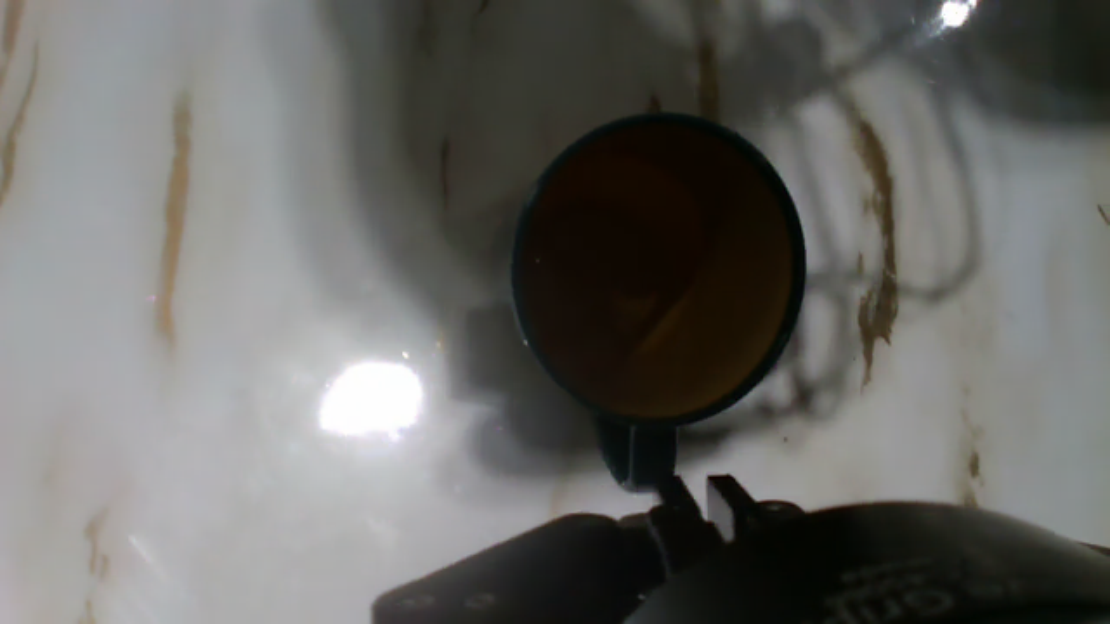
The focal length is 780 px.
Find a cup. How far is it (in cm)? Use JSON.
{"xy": [661, 245], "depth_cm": 30.5}
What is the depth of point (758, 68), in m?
0.32
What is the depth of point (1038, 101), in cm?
33.8
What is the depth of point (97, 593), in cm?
28.2
